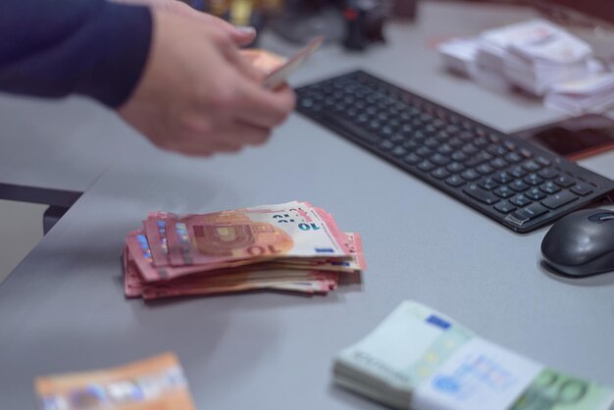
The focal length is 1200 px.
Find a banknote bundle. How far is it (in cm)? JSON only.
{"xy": [240, 252], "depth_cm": 90.5}
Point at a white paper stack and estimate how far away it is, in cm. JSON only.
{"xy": [520, 56], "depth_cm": 128.0}
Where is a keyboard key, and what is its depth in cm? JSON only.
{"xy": [352, 128], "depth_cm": 115.5}
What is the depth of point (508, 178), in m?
1.044
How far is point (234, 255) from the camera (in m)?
0.901
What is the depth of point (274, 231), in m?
0.937
